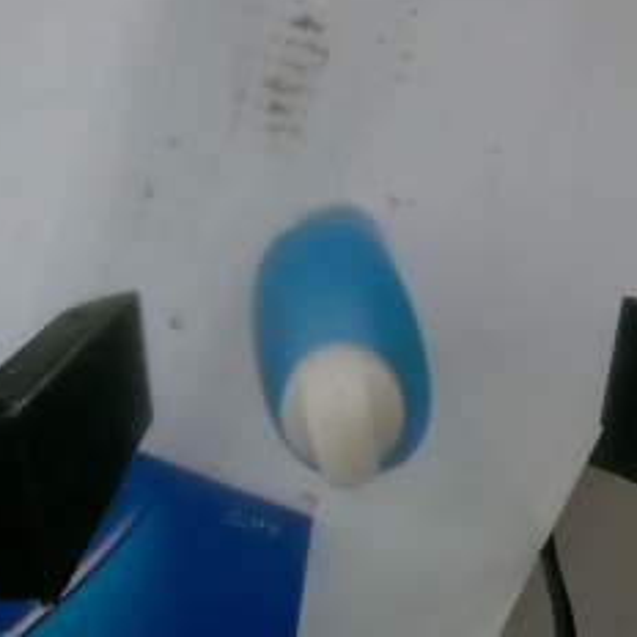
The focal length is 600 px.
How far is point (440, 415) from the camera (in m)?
0.351
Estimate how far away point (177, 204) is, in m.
0.336
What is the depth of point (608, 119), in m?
0.314
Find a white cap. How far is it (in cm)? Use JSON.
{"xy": [341, 396], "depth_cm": 15.0}
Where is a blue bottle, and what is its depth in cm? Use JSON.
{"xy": [336, 328], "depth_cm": 17.1}
